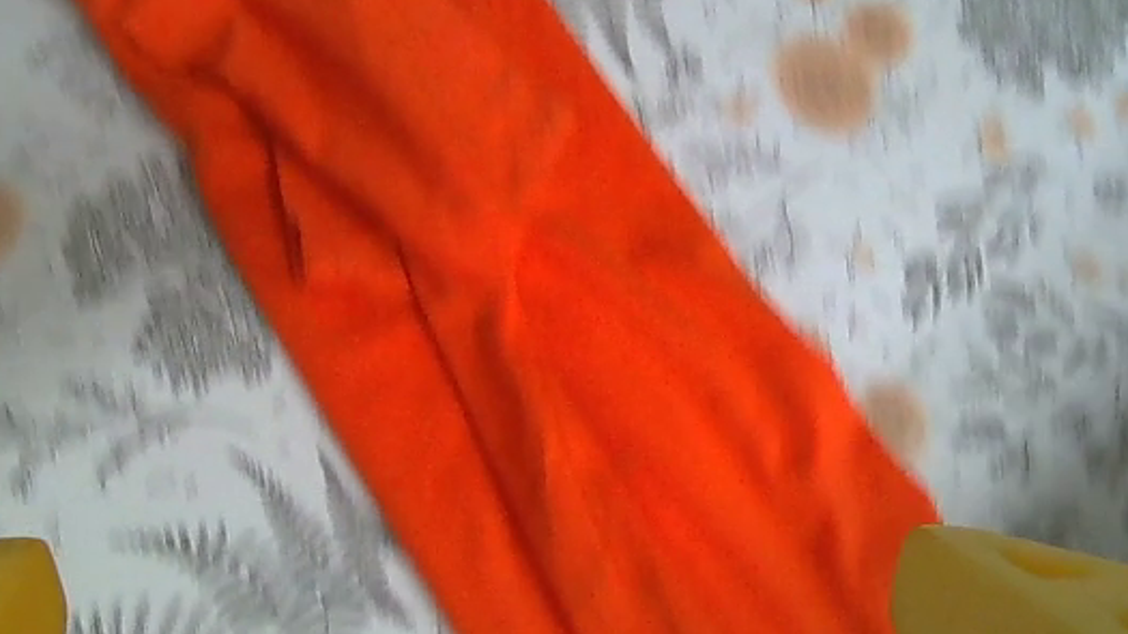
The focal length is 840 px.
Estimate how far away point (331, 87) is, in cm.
29.8
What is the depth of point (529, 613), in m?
0.26
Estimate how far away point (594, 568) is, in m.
0.27
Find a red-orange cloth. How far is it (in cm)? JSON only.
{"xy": [652, 512], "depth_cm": 27.3}
